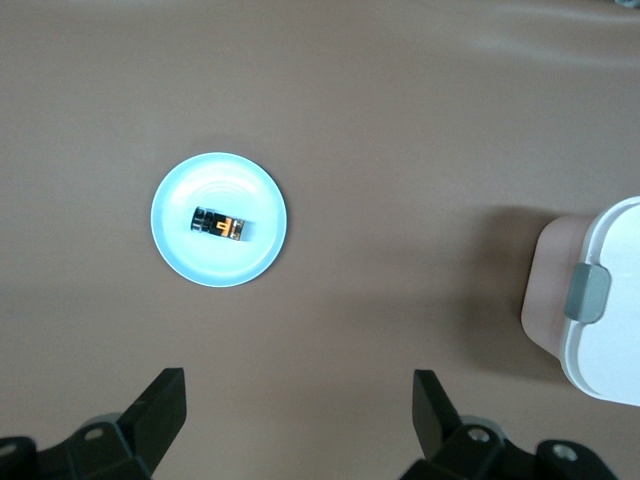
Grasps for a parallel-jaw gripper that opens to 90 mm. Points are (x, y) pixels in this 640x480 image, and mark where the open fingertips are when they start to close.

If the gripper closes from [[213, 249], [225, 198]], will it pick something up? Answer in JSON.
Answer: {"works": true}

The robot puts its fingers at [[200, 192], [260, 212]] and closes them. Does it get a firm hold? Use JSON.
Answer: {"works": false, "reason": "misses"}

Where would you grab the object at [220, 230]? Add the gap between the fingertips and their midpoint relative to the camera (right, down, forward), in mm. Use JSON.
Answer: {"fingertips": [[215, 241], [225, 206]], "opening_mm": 50, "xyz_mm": [-144, -28, 544]}

